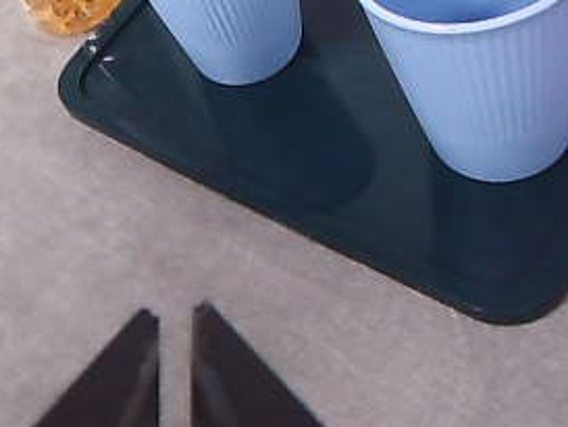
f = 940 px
### i need the depth for the surface at (373, 265)
38.3 cm.

### what's the real distance the surface at (32, 225) to the surface at (167, 305)
8.7 cm.

### Now determine: the surface at (404, 398) or the surface at (179, 151), which is farther from the camera?
The surface at (179, 151).

### The surface at (167, 305) — depth?
40.1 cm.

